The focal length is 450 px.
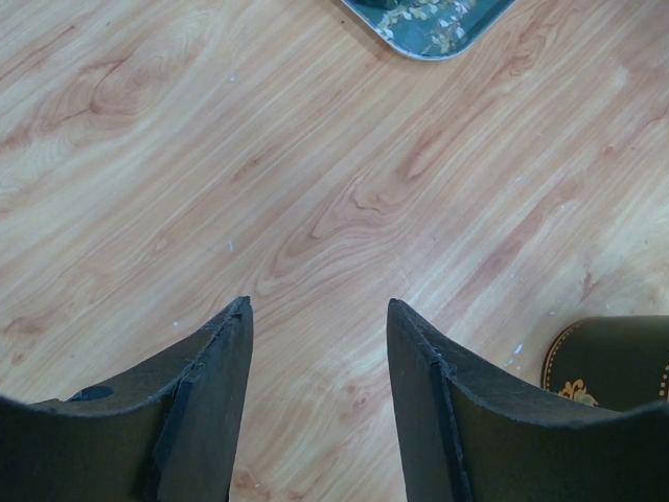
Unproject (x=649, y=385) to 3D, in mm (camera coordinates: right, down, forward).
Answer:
(163, 70, 235)

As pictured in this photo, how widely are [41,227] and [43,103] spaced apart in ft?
0.294

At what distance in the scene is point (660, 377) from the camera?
230mm

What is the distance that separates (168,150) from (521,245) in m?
0.267

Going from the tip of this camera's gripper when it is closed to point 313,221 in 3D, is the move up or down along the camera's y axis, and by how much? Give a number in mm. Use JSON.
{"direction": "up", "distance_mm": 40}

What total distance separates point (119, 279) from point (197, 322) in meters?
0.060

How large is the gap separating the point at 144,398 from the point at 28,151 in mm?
312

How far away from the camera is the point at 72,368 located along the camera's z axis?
28.8 cm

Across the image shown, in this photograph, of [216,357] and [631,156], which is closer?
[216,357]

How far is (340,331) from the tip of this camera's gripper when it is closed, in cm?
16.9

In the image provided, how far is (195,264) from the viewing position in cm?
30.9

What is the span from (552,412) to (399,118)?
30.6 centimetres

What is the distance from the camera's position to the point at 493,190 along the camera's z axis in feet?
1.131

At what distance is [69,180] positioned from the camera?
1.004 feet

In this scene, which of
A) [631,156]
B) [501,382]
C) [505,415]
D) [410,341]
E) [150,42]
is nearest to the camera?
[505,415]

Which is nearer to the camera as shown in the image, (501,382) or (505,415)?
(505,415)

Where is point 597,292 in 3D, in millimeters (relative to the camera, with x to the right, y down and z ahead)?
(198, 31, 343)

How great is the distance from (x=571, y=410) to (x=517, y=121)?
334mm

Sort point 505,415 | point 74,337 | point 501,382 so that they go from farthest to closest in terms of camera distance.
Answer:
point 74,337 → point 501,382 → point 505,415

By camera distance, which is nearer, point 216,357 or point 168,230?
point 216,357

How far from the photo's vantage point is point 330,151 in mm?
333

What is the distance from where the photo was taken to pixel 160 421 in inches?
2.46

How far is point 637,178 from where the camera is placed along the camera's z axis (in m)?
0.362

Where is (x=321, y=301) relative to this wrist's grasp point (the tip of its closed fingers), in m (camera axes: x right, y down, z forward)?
(-0.004, 0.017, 0.166)

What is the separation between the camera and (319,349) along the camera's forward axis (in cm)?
31.0

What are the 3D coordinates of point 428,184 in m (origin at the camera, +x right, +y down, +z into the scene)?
(0.069, -0.049, 0.339)

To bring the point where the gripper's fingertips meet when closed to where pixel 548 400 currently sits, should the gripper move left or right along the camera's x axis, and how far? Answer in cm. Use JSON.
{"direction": "right", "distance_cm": 4.1}
